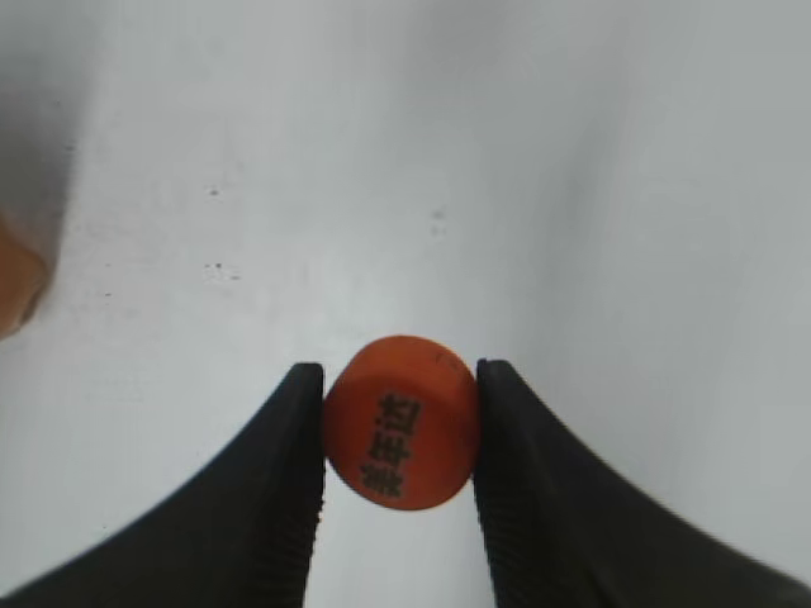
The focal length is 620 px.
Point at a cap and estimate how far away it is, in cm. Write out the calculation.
Location: (402, 422)
Opposite edges: (401, 336), (401, 509)
Size in the image = 509 - 336 = 173 px
Actual size ~ 3.1 cm
Depth = focal length * actual size / size in the image = 620 * 3.1 / 173 = 11.1 cm
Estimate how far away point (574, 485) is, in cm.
7.7
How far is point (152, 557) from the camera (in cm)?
6.3
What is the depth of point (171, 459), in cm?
31.5
